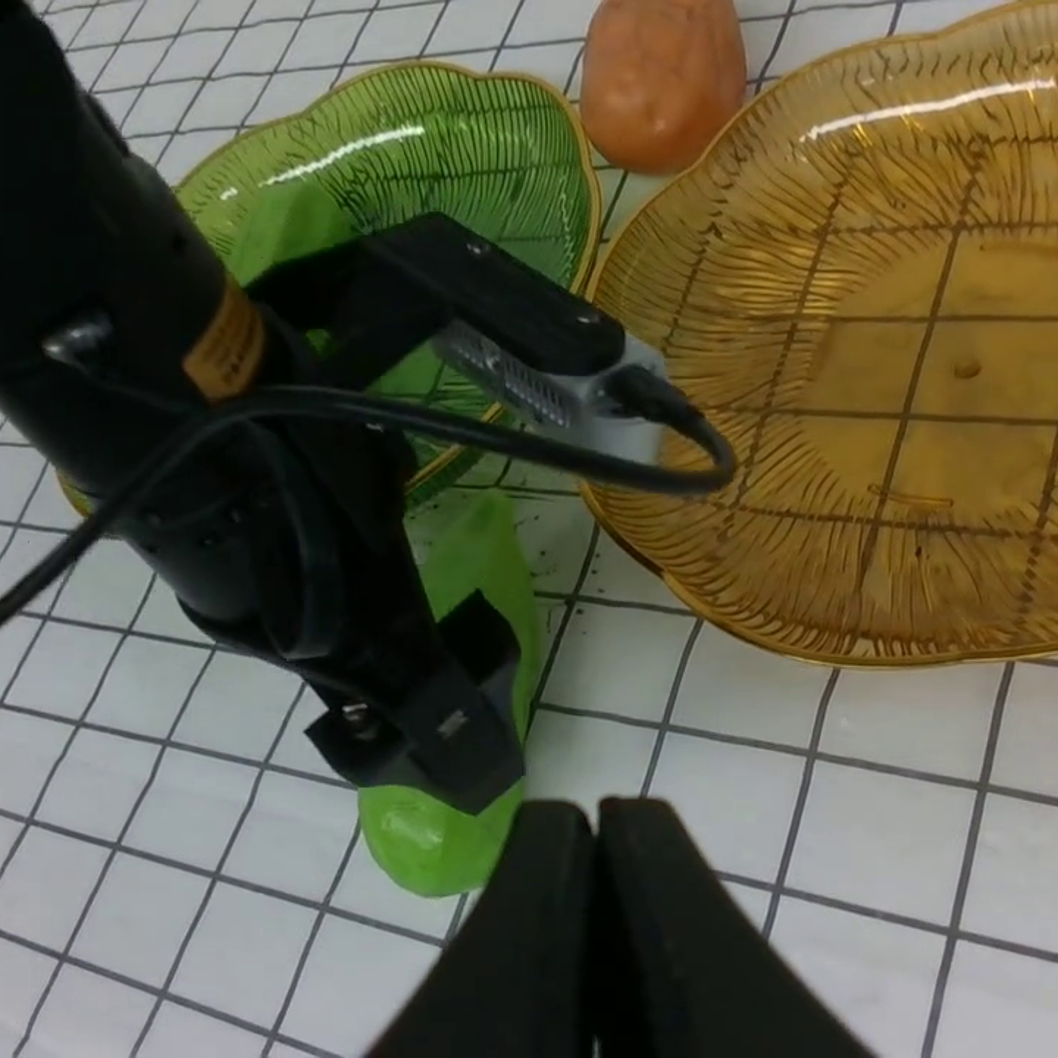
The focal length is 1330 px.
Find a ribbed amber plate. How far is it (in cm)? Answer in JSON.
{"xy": [1027, 281], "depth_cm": 44.0}
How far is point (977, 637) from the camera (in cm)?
36.8
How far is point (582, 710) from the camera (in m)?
0.425
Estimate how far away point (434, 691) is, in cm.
32.0
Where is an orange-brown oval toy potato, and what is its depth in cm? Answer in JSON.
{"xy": [661, 78], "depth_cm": 49.2}
